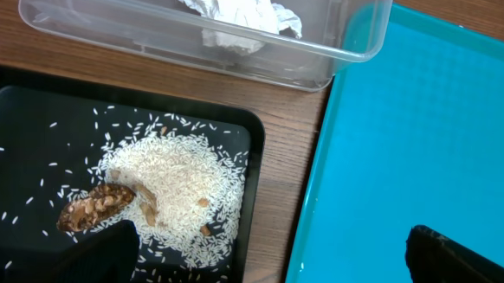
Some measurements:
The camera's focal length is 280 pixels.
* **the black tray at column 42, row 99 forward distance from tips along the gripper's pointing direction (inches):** 7.3
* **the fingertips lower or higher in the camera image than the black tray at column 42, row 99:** lower
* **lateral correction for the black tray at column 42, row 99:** left
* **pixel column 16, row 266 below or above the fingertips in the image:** below
